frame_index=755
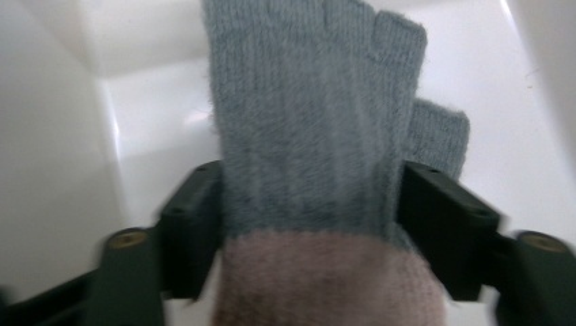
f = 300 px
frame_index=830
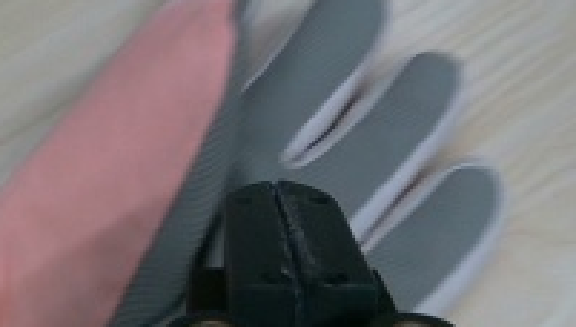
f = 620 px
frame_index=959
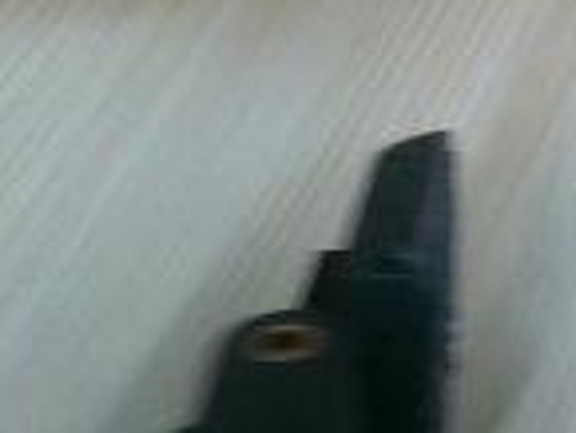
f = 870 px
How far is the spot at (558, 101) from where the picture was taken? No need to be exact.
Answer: 15 centimetres
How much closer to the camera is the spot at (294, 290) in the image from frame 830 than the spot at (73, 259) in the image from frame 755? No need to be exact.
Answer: 5 centimetres
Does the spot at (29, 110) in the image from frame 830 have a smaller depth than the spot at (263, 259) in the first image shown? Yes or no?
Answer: no
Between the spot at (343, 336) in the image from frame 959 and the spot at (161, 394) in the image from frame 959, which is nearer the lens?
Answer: the spot at (343, 336) in the image from frame 959
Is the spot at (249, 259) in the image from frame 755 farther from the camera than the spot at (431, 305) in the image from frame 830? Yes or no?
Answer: no
